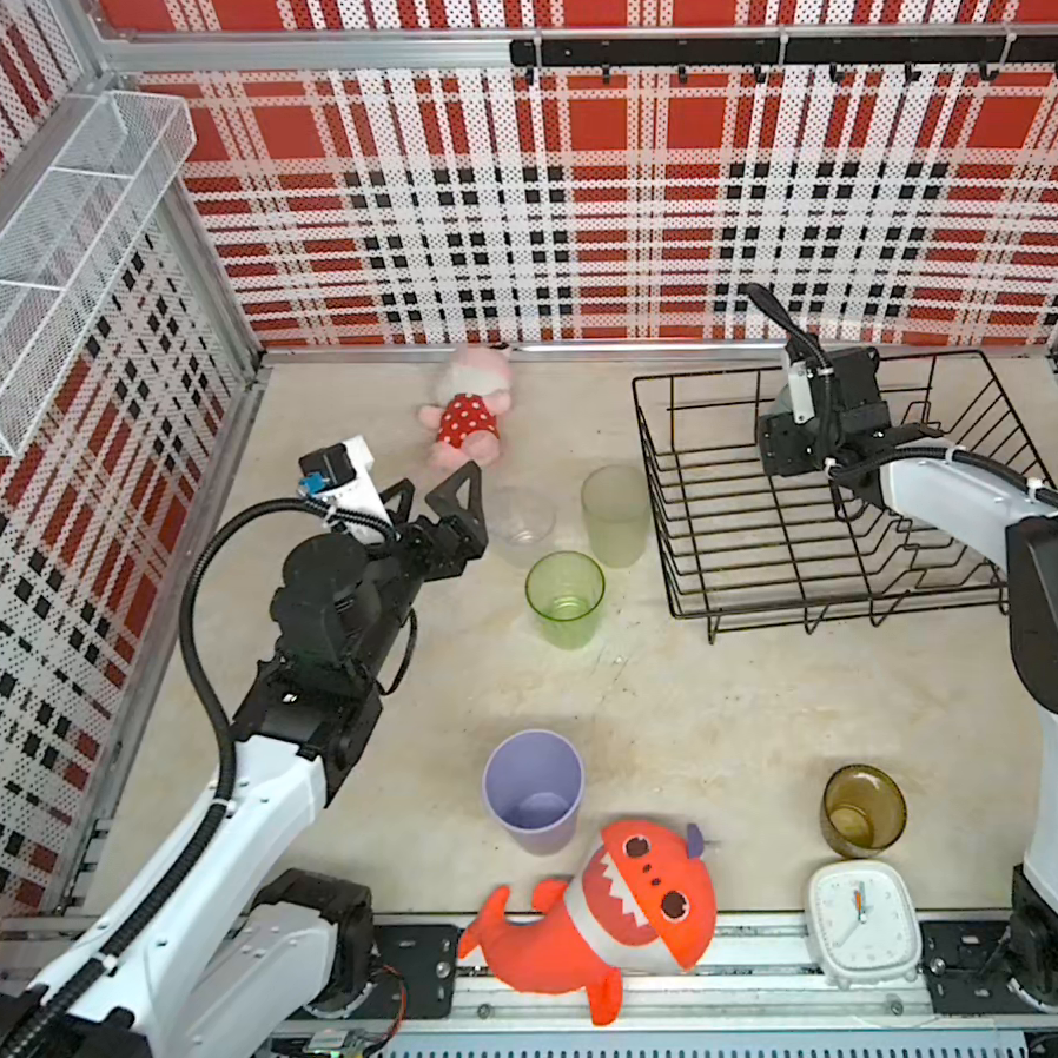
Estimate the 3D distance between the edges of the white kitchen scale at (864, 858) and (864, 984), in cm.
9.6
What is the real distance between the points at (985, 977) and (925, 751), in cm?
20.3
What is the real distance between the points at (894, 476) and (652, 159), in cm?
53.3
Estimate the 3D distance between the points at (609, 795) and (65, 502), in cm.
62.2
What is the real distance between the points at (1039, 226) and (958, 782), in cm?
70.7
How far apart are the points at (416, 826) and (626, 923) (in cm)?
24.1
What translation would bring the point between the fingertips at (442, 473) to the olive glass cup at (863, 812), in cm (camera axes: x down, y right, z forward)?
33.0, 39.6, 5.1
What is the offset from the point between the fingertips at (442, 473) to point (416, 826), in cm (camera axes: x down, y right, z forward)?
34.3, -3.5, 4.9
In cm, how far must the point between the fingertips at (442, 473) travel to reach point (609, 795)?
36.2
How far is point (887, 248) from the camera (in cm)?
117.3
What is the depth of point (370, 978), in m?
0.735
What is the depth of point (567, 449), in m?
1.130
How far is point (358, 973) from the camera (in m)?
0.683
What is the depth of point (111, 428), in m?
0.956
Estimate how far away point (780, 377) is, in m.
0.946
